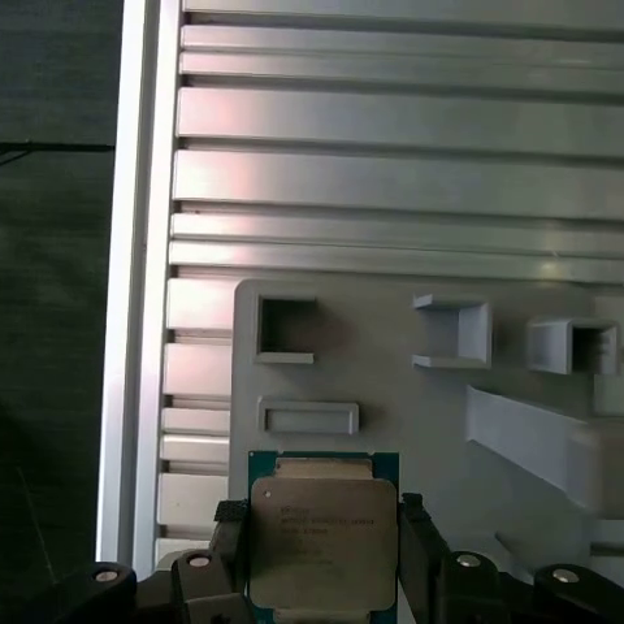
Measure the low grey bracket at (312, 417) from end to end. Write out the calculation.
True size ~ 5.7 cm
Endpoints: (259, 414), (358, 421)
Size in the image = sqrt((358 - 259)**2 + (421 - 414)**2) = 99 px
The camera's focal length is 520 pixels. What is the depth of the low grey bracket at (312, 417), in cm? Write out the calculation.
Depth = focal length * true size / size in the image = 520 * 5.7 / 99 = 29.9 cm
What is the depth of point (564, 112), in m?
0.32
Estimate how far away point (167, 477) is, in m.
0.32
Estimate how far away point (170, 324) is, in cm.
31.8
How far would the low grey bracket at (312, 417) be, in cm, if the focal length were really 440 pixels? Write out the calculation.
Depth = focal length * true size / size in the image = 440 * 5.7 / 99 = 25.3 cm
